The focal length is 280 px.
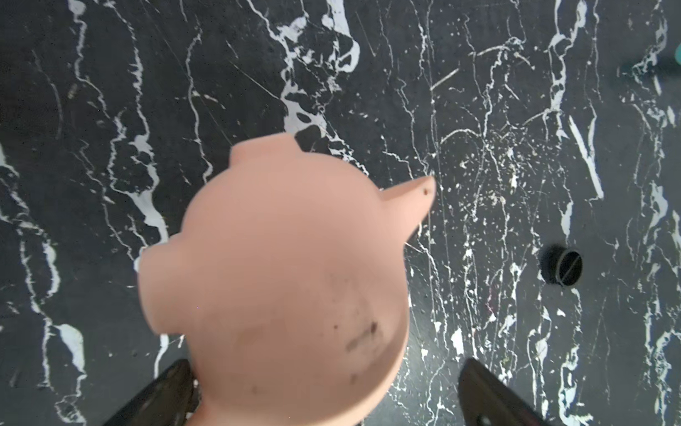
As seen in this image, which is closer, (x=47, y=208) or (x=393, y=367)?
(x=393, y=367)

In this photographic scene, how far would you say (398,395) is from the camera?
0.21 metres

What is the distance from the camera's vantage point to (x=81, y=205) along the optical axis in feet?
0.46

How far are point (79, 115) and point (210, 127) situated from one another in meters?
0.06

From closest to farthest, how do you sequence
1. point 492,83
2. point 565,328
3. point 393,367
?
point 393,367 < point 492,83 < point 565,328

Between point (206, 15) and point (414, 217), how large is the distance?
155mm

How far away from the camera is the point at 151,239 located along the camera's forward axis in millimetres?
152

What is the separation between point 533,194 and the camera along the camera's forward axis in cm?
24.0

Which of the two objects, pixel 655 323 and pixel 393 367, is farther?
pixel 655 323

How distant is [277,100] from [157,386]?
0.14 metres

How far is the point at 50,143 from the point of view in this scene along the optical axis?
0.14m

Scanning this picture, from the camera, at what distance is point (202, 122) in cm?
15.7

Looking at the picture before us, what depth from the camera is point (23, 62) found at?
0.426 feet

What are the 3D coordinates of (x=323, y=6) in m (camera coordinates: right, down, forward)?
(-0.011, -0.119, 0.174)

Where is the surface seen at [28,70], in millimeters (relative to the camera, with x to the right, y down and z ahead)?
(-154, -66, 131)

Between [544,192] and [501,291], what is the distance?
86mm

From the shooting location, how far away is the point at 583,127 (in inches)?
9.92
